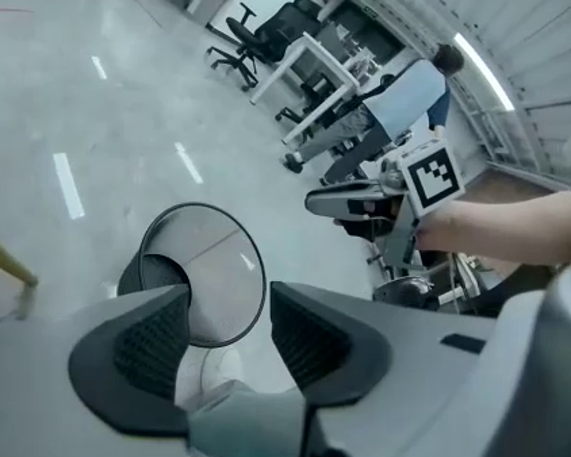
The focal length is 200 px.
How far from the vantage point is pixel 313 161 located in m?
1.958

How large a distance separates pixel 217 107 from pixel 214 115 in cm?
11.9

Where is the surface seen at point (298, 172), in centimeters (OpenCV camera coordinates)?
(10.4, -40.8, 148.6)

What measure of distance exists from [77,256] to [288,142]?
1.566 m

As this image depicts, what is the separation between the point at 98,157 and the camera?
1.316 feet

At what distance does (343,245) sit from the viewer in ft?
4.998

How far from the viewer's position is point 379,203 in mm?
244

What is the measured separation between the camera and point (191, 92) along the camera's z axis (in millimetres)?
917

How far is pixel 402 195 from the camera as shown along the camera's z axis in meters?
0.229

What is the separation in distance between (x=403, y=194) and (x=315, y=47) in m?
1.535

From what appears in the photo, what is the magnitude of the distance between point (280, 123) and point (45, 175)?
188.9 centimetres

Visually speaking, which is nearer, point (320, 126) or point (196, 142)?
point (196, 142)

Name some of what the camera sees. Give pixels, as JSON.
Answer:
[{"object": "wastebasket", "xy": [199, 269]}]

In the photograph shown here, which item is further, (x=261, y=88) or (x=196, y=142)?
(x=261, y=88)

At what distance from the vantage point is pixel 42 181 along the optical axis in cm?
26.0

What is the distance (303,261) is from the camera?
1.023m

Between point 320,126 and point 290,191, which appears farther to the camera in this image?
point 320,126

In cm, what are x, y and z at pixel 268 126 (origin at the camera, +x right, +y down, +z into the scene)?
(-11.1, -82.9, 153.7)
